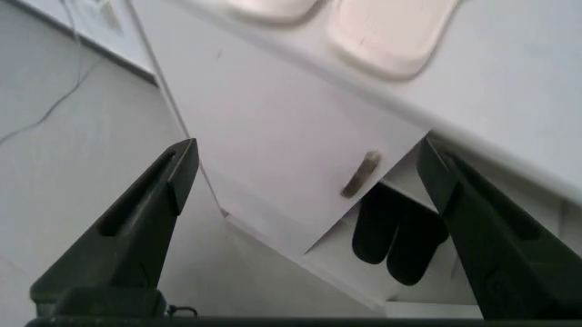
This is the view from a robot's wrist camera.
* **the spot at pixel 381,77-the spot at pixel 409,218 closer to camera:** the spot at pixel 381,77
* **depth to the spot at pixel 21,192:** 34.4 inches
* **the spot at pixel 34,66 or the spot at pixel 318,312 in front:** the spot at pixel 318,312
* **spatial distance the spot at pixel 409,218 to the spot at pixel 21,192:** 41.8 inches
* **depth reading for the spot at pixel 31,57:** 40.6 inches
